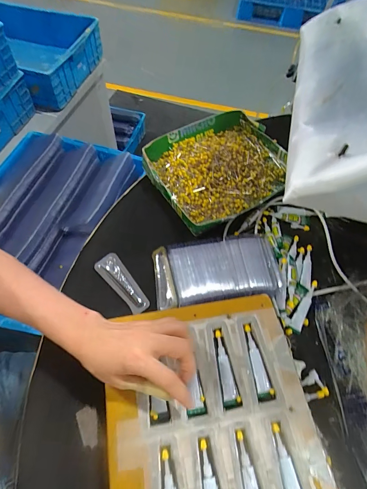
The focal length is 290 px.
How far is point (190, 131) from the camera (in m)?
0.515
